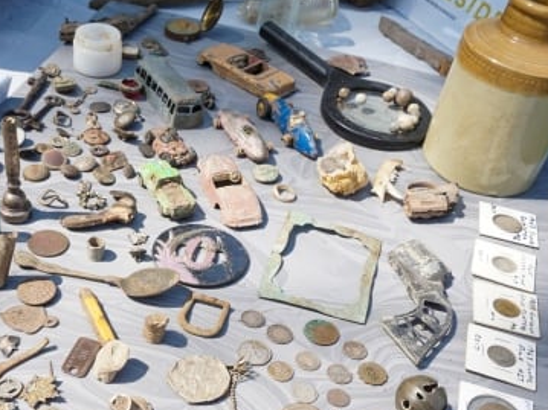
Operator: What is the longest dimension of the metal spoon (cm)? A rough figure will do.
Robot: 12 centimeters.
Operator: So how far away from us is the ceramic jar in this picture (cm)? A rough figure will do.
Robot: That's 77 centimeters.
